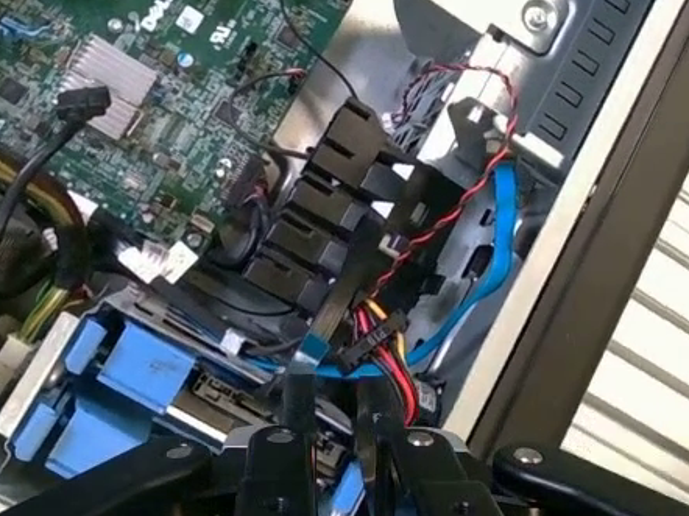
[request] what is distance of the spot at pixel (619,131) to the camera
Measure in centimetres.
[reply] 23.9 cm
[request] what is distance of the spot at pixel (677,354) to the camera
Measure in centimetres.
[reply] 45.5 cm
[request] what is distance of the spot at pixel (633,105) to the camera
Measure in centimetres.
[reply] 24.0 cm
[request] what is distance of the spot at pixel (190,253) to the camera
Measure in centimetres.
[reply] 28.9 cm
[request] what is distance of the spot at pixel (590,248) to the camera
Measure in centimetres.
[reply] 23.1 cm
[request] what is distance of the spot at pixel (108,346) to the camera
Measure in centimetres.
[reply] 20.6 cm
